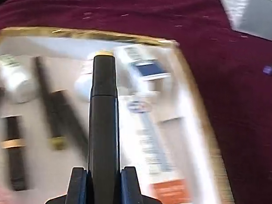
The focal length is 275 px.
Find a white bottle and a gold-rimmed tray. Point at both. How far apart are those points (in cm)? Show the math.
White bottle: pixel (19, 77), depth ≈ 27.7 cm
Gold-rimmed tray: pixel (190, 112), depth ≈ 26.4 cm
Difference in the image plane ≈ 17.8 cm
Depth difference = 27.7 − 26.4 = 1.3 cm
Total distance = √(difference in the image plane² + depth difference²) = √(17.8² + 1.3²) = 17.8 cm
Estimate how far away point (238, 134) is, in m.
0.289
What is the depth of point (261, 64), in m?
0.422
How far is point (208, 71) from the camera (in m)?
0.382
